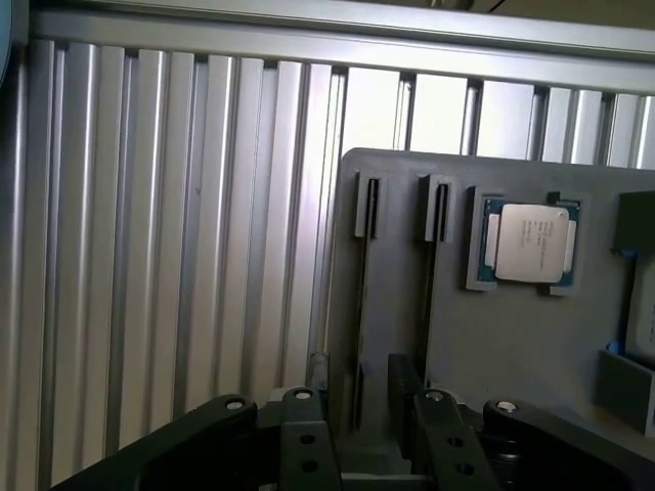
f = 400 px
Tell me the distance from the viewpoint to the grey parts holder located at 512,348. 23.6 cm
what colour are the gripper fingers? The gripper fingers are black.
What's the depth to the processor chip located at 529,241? 21.8 cm
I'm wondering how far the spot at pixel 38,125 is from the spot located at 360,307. 21.6 cm
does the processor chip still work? Can't tell from a photo whether the chip works.
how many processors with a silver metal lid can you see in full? Just one.
